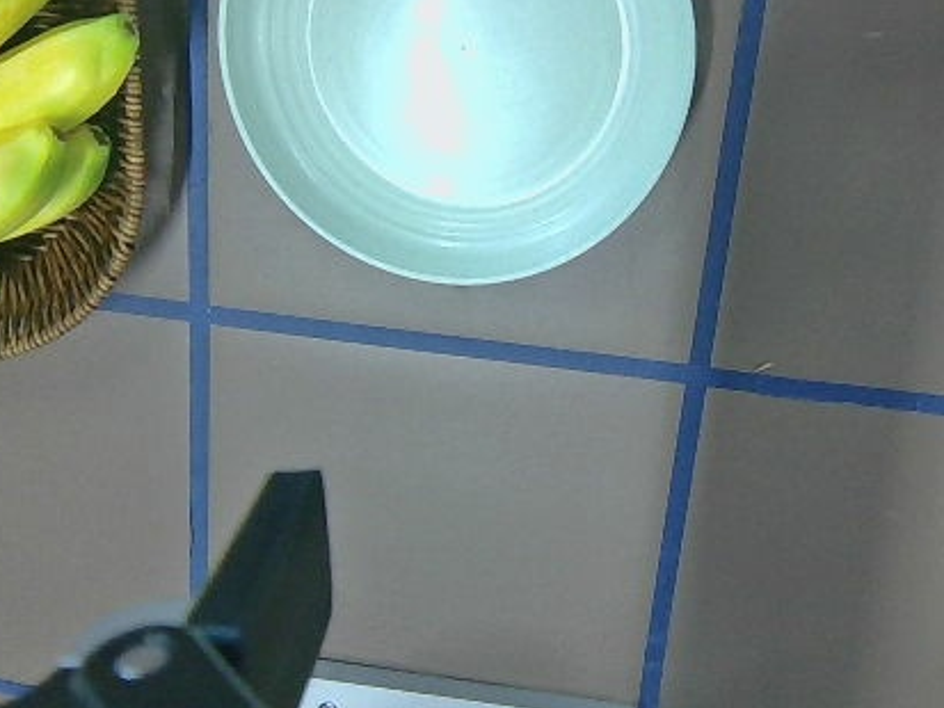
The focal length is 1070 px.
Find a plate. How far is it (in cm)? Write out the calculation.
Position in the image: (456, 10)
Opposite edges: (220, 41), (693, 41)
Size in the image = 693 - 220 = 473 px
Real size ≈ 19.5 cm
Distance from the camera = focal length × real size / size in the image = 1070 × 19.5 / 473 = 44.1 cm
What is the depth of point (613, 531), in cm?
52.2
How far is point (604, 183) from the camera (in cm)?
45.2
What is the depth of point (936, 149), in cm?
45.4
